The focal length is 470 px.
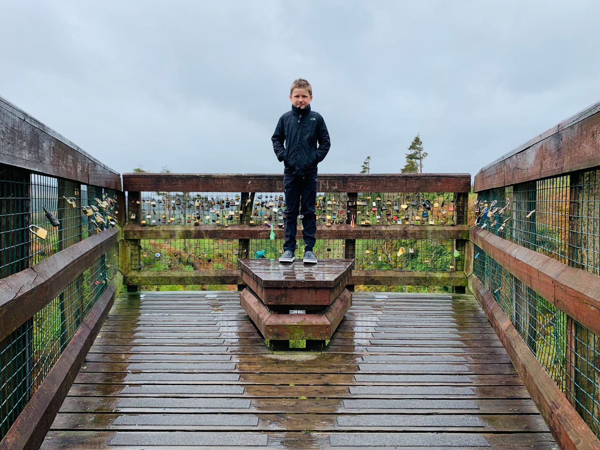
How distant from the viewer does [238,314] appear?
417 centimetres

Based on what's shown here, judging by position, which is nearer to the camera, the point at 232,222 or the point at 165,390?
the point at 165,390

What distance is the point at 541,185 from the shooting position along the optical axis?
2.82m

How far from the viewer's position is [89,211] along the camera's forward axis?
3440 mm

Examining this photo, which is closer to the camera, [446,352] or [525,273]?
[525,273]

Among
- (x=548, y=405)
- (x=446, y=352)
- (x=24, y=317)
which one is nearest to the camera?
(x=24, y=317)

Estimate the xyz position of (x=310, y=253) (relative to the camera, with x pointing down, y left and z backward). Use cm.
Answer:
(26, -9, -423)

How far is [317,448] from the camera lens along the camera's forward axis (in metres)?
2.12

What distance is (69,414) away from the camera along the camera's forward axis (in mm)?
2407

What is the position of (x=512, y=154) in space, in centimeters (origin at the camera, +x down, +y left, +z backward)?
(-48, -144, -324)

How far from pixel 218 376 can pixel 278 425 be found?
0.67m

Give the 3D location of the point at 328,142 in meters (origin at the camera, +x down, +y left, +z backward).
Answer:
(-0.71, -0.24, -4.09)

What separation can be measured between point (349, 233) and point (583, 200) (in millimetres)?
2978

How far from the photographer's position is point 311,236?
4289mm

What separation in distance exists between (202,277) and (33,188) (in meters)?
2.79

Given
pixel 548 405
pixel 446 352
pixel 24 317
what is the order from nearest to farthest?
1. pixel 24 317
2. pixel 548 405
3. pixel 446 352

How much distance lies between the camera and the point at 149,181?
4.98 m

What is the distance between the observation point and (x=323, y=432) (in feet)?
7.37

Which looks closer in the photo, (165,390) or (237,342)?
(165,390)

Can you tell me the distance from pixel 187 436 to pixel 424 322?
2.43 metres

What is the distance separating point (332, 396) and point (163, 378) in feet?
3.36

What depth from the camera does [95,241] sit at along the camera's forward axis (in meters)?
3.55

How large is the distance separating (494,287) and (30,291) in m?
3.50
